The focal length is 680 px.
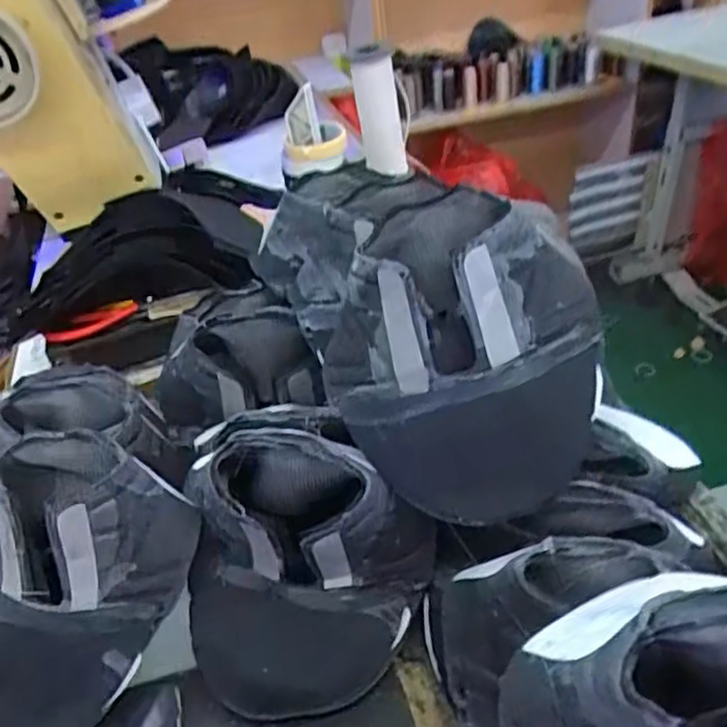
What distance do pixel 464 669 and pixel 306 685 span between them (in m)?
0.103

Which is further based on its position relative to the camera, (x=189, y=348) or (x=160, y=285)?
(x=160, y=285)

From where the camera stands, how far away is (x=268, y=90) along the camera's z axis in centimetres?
171.5

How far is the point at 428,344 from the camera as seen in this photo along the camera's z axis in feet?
1.380

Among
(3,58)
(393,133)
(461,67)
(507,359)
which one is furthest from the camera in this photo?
(461,67)

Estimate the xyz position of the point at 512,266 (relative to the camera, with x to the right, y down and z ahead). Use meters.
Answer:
(0.096, -0.062, 0.440)

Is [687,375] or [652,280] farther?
[652,280]

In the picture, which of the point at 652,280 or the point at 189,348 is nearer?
the point at 189,348

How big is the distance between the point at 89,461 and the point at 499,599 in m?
0.279

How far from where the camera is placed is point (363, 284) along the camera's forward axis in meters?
0.446

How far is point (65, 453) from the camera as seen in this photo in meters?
0.462

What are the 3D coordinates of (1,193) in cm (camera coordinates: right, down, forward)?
(-54.0, -25.3, 101.8)

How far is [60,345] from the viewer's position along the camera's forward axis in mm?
808

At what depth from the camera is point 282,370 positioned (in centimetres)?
54.9

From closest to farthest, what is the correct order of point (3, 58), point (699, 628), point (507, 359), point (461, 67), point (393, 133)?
point (699, 628) → point (507, 359) → point (3, 58) → point (393, 133) → point (461, 67)

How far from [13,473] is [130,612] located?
0.453 ft

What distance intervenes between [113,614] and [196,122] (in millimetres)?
1624

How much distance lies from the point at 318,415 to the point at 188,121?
1.545 meters

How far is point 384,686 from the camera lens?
0.436 metres

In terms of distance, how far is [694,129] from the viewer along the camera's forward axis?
227.8 cm

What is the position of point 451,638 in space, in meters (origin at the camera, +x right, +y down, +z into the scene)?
(0.055, 0.171, 0.426)

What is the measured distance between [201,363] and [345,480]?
0.591 feet

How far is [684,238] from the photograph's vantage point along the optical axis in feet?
8.770
